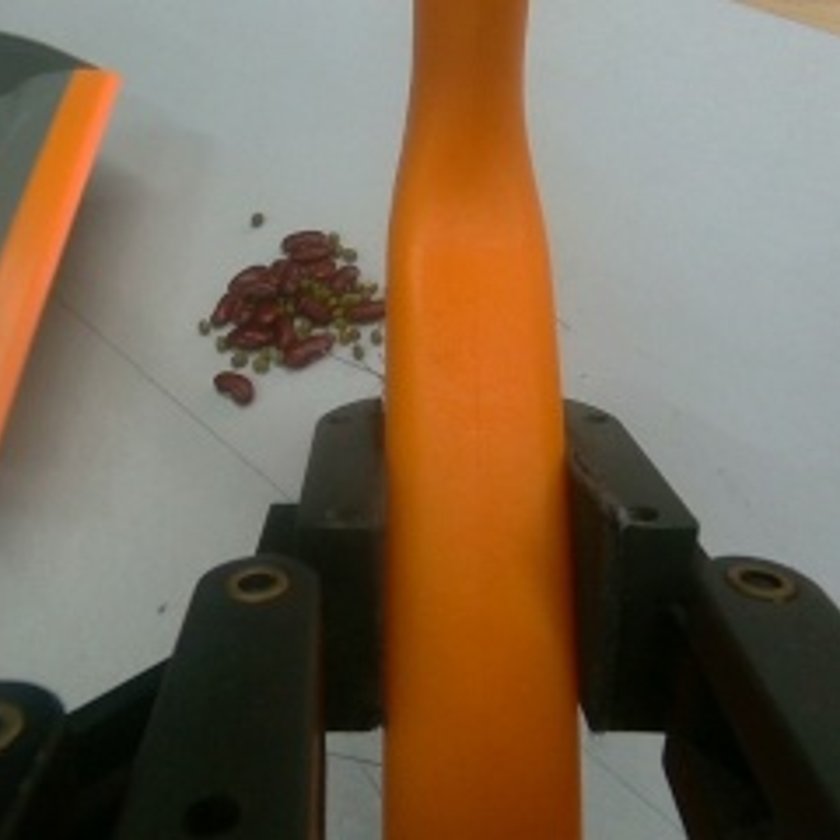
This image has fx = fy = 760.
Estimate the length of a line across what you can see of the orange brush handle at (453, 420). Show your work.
Actual size ≈ 2.1 cm
Edge pixels: (386, 420), (561, 420)
Size in the image = 561 − 386 = 175 px
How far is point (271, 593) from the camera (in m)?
0.070
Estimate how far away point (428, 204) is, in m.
0.105
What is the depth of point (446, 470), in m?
0.089
